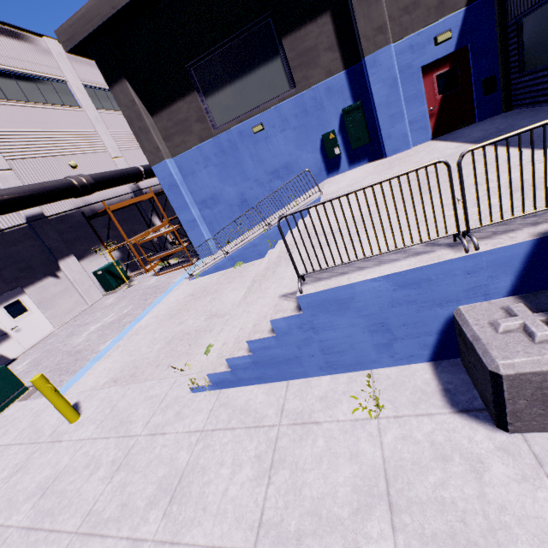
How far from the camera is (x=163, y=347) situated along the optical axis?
7.20 meters

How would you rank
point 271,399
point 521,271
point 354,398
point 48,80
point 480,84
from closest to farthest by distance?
point 521,271
point 354,398
point 271,399
point 480,84
point 48,80

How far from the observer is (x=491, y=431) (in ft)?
8.65

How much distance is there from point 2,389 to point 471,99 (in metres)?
17.3

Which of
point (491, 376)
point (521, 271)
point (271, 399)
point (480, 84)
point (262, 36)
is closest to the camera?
point (491, 376)

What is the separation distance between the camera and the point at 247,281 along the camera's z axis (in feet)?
29.8

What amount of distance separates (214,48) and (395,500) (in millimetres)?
14263

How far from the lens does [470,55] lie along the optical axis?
9281mm

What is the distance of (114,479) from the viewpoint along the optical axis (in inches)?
152

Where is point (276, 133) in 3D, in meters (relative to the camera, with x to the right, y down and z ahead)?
(0.13, -6.06, 11.79)

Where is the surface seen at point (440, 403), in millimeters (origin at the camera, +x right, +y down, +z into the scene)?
(1855, 1445, 3053)

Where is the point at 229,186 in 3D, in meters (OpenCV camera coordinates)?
(-2.18, -4.25, 13.26)

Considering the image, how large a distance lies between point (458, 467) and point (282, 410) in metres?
2.03

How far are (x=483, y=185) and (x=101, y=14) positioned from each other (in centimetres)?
1415

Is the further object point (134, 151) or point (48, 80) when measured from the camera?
point (134, 151)

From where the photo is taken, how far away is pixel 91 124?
61.6 feet

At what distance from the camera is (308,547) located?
240 centimetres

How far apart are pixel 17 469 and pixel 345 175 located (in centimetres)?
1216

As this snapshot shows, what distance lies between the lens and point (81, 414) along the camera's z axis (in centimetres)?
566

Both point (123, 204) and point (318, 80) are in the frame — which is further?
point (123, 204)

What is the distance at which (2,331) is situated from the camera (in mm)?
11797

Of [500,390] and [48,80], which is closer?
[500,390]

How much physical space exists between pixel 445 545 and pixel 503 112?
42.0 feet
